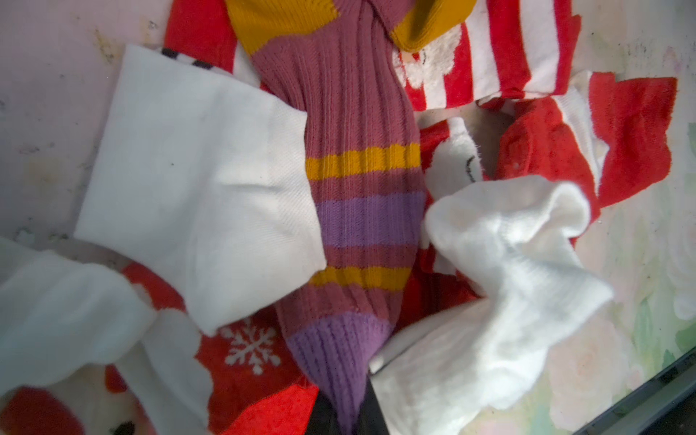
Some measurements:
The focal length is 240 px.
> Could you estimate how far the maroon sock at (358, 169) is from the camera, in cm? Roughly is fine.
The maroon sock at (358, 169) sits about 11 cm away.
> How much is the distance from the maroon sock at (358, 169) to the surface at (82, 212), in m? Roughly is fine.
~0.11 m
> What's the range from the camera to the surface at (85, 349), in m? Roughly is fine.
About 0.08 m from the camera.
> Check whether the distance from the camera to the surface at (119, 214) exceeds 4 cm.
yes
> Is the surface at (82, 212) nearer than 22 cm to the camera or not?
yes
